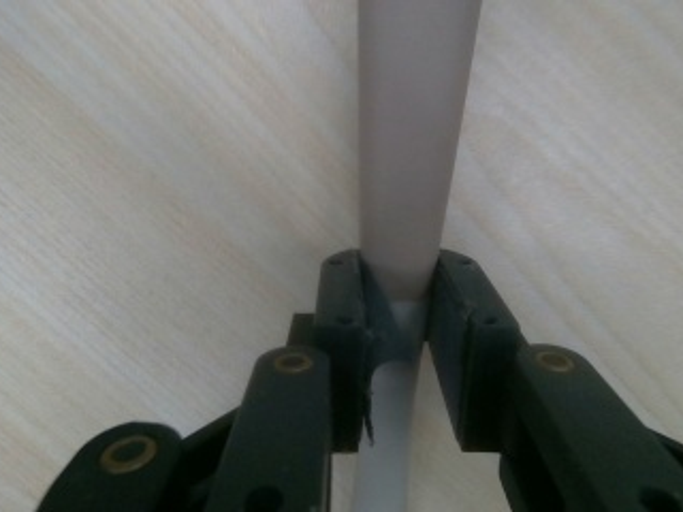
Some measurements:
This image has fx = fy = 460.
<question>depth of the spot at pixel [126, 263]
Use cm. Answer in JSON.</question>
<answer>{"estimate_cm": 13.1}</answer>
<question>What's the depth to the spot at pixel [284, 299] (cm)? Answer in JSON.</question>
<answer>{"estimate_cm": 13.0}</answer>
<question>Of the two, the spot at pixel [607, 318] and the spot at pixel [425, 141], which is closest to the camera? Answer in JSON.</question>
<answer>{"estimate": "spot at pixel [425, 141]"}</answer>
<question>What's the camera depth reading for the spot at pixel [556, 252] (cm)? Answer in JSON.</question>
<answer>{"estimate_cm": 12.4}</answer>
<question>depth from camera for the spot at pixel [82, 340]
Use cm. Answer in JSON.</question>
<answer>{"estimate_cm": 13.5}</answer>
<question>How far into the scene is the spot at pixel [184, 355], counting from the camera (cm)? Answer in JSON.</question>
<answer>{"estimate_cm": 13.4}</answer>
